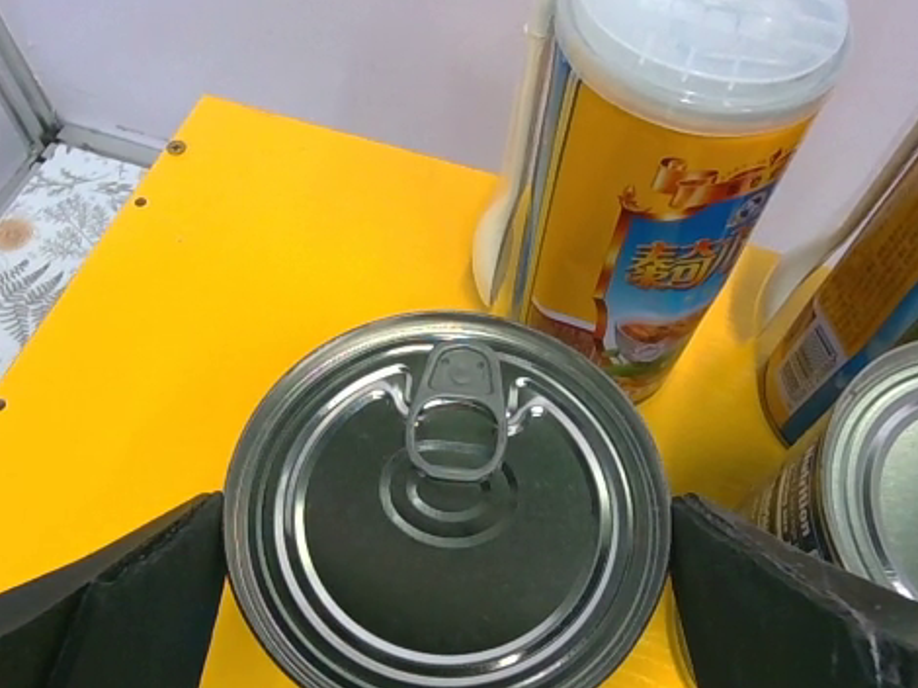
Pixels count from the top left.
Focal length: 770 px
my fingertips and the small can at (448,524): how far apart, in inches?
Answer:
0.8 inches
Determine whether the gripper is lined up with the tall picture-labelled can at (700,42) to a tolerance of 2 inches.
Answer:
No
how far do the fingers have to go forward to get to the tall picture-labelled can at (700,42)
(Unit: inches)
Answer:
3.2 inches
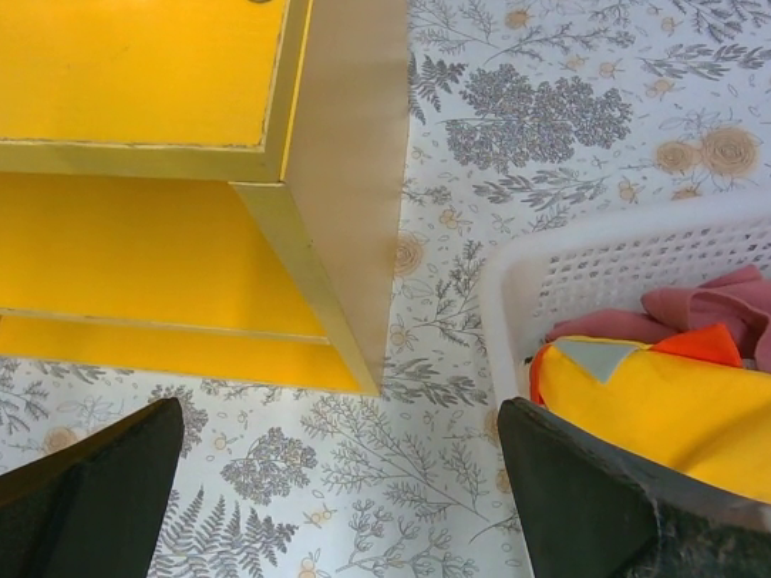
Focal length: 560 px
my fingertips and the white basket at (552,276): how far apart, in inches?
Answer:
10.5 inches
